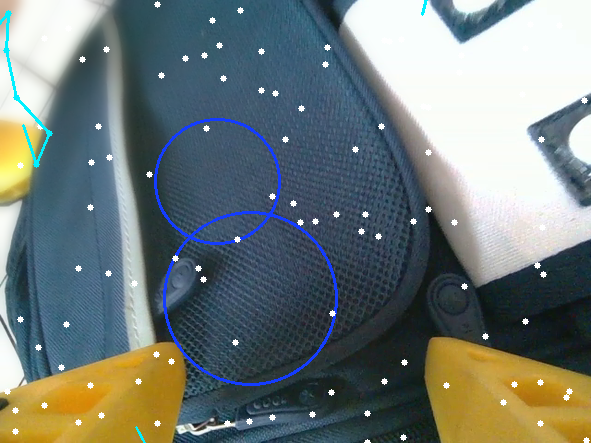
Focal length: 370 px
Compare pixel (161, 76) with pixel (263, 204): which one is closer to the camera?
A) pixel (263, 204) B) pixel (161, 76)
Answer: A
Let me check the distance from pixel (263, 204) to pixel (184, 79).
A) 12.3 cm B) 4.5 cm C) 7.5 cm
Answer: C
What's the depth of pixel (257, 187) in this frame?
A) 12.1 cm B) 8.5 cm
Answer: A
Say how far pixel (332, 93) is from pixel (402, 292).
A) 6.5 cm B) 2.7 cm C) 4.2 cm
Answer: A
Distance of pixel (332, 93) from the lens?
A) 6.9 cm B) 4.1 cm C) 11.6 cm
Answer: C
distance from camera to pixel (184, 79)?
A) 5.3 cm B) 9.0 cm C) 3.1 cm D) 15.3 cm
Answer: D
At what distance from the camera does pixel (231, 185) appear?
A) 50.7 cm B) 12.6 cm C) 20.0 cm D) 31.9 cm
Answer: B
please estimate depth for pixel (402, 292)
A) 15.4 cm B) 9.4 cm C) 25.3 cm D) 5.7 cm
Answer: B
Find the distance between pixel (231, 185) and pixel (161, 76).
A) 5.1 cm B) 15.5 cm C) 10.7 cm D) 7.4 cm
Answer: D
